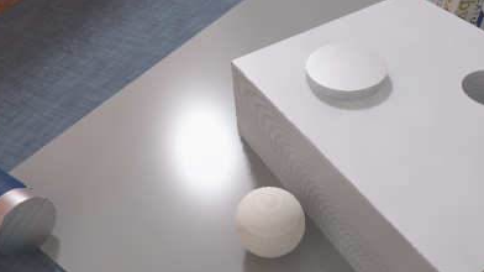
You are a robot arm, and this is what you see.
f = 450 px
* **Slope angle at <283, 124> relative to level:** 89 deg
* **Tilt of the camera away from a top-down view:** 46 deg
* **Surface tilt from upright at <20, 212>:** 1 deg
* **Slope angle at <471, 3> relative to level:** 90 deg
